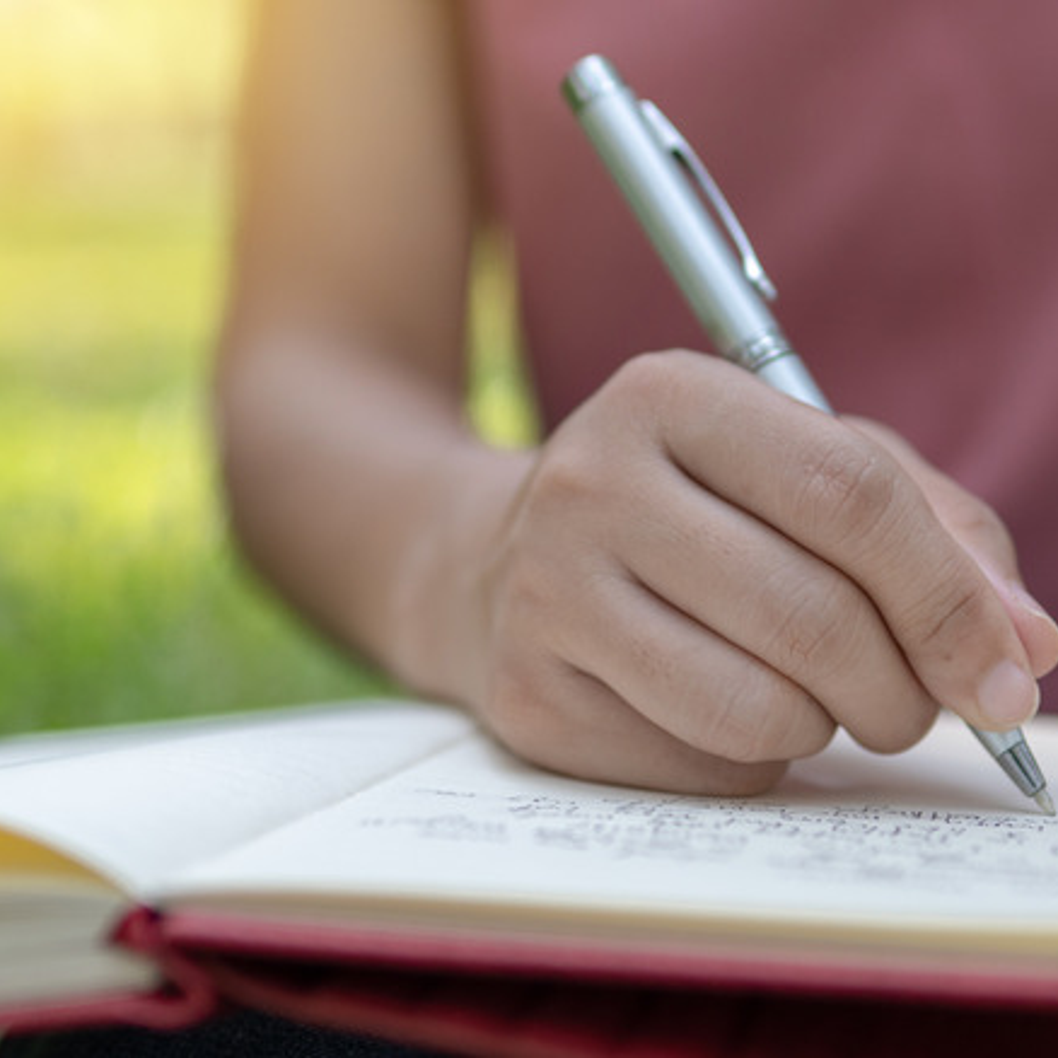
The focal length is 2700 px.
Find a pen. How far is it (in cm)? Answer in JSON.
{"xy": [713, 274], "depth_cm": 38.9}
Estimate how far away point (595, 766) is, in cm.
36.1
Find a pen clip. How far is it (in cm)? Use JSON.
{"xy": [711, 194], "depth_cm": 39.7}
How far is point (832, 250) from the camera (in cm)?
48.0
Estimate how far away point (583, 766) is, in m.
0.363
